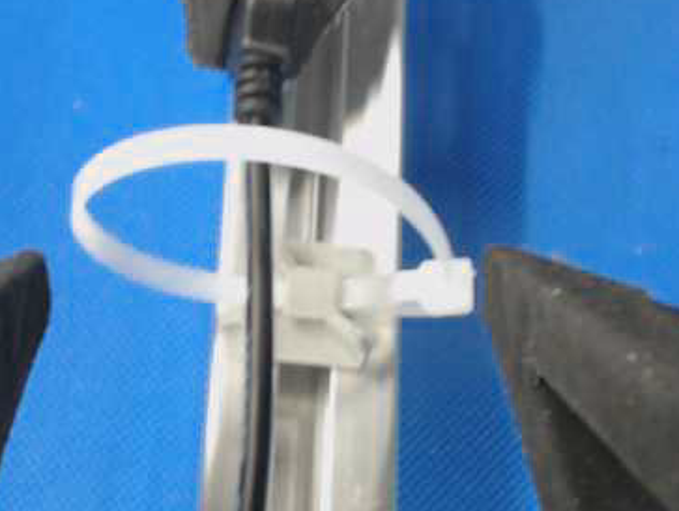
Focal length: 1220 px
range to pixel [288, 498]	183 mm
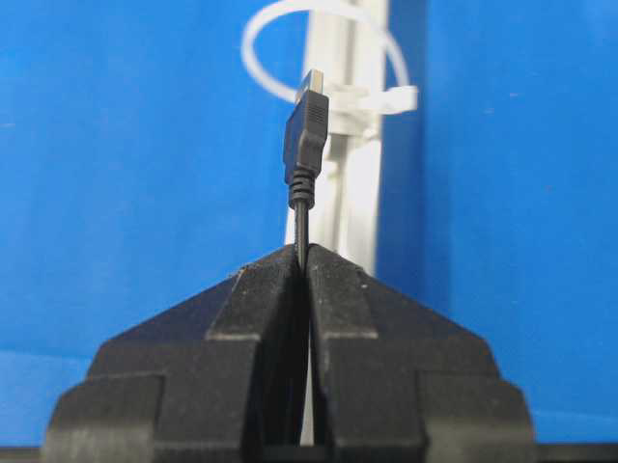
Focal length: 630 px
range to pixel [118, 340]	91 mm
